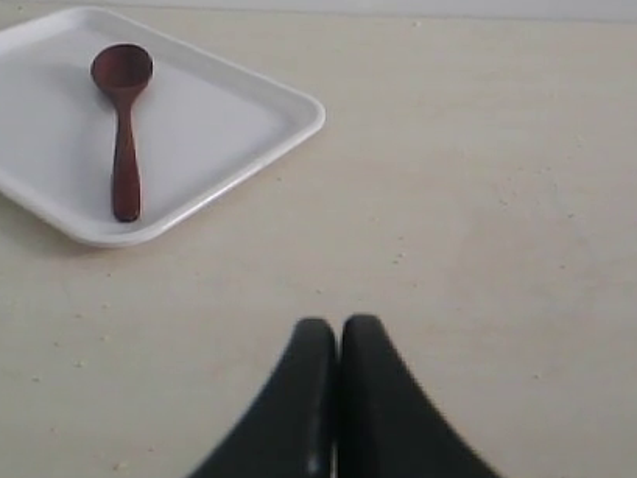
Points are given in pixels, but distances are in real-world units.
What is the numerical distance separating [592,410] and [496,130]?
0.762 feet

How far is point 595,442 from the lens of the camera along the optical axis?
0.329m

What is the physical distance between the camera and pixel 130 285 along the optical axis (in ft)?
1.273

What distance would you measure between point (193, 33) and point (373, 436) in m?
0.573

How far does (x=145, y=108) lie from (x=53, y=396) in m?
0.238

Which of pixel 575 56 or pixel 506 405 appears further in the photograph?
pixel 575 56

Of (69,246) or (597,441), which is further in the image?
(69,246)

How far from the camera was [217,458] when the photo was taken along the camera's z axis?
0.265 ft

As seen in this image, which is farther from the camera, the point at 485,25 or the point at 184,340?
the point at 485,25

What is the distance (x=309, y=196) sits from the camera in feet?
1.477

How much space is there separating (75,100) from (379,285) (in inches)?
10.23

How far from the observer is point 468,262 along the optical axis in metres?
0.412

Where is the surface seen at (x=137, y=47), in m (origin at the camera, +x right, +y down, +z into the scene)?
(-0.127, -0.135, 0.536)

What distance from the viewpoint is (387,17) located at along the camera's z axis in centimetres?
66.1

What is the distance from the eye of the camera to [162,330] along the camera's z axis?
1.202 feet

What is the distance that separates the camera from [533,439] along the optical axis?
329 millimetres

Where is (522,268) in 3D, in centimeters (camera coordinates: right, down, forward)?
(10.9, 1.6, 41.1)

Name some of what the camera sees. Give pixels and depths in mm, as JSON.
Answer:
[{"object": "spoon", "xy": [125, 137], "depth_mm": 475}, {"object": "tray", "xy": [225, 123], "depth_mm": 507}]
